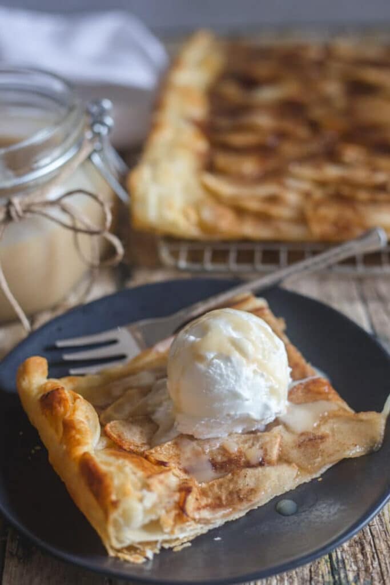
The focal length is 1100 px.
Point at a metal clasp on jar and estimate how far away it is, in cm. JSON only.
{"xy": [105, 147], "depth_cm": 57.9}
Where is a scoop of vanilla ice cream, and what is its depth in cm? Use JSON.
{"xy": [227, 374], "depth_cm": 42.2}
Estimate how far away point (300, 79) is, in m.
0.689
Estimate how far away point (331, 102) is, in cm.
66.1
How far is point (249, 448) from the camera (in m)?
0.421
